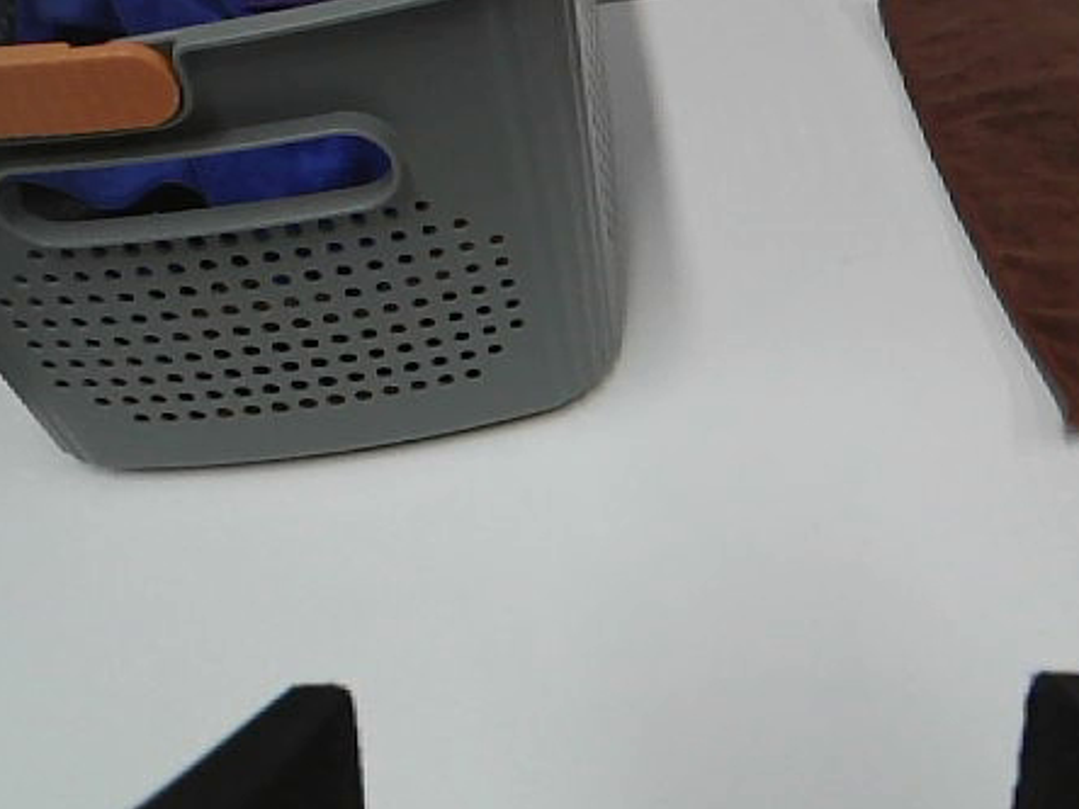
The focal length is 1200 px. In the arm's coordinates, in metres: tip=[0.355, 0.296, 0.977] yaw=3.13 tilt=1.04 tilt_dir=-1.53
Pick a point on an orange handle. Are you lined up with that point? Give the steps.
Orange handle: at (44, 91)
Where the gripper would land, going straight down: below the picture
Offset right in the picture ≈ -0.175 m
Offset up in the picture ≈ 0.225 m
Picture right, in the arm's axes = (cos(yaw), sin(yaw)) = (cos(3.13), sin(3.13)) = (-1.000, 0.012)
Picture up, in the arm's axes = (-sin(yaw), cos(yaw)) = (-0.012, -1.000)
Move = offset right · picture right + offset up · picture up = -0.175 · (-1.000, 0.012) + 0.225 · (-0.012, -1.000) = (0.172, -0.227) m
Goal = tip + move = (0.355, 0.296) + (0.172, -0.227) = (0.527, 0.069) m
Distance to move = √(0.172² + (-0.227)²) = 0.285 m
Lined up (within 0.02 m)? 0.285 ≥ 0.02, so no
